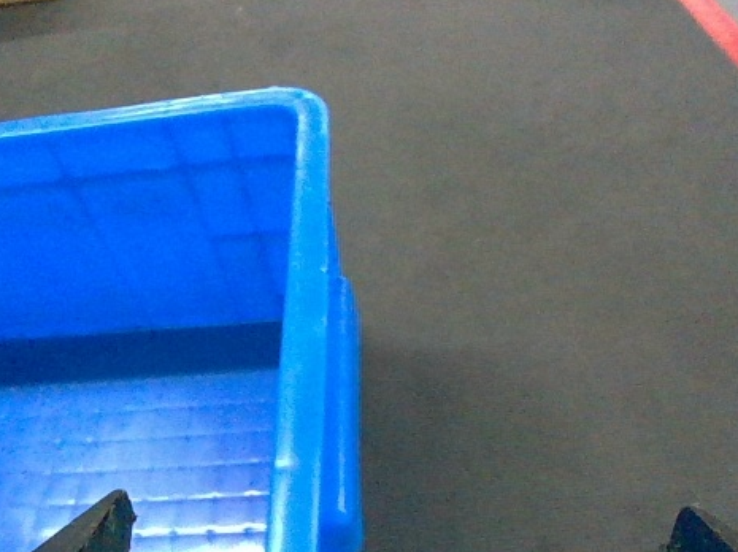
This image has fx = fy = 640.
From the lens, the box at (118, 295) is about 15.6 in away.
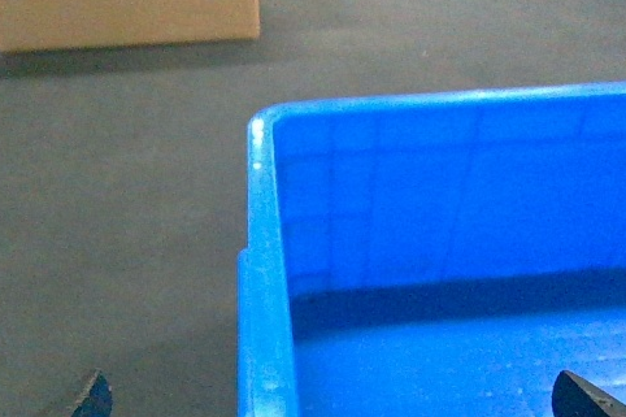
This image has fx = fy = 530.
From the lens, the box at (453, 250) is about 16.4 in away.
